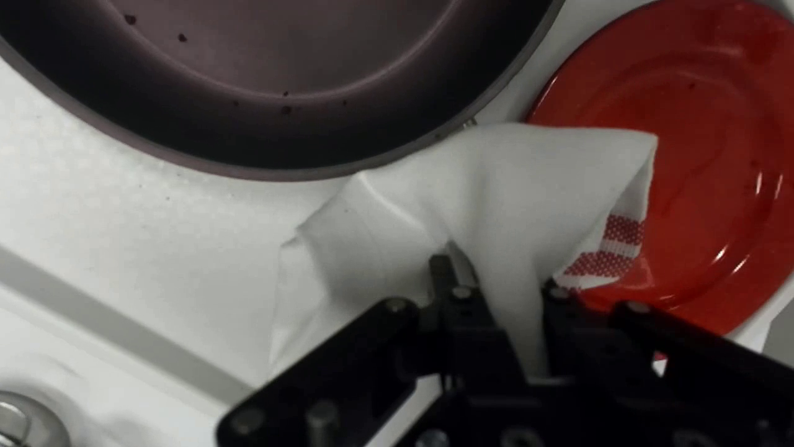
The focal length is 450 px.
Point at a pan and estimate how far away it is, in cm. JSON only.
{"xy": [257, 89], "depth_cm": 26.9}
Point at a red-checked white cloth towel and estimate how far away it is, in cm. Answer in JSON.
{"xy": [525, 191], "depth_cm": 15.0}
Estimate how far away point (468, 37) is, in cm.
27.4
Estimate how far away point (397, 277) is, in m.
0.159
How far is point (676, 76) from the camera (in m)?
0.317
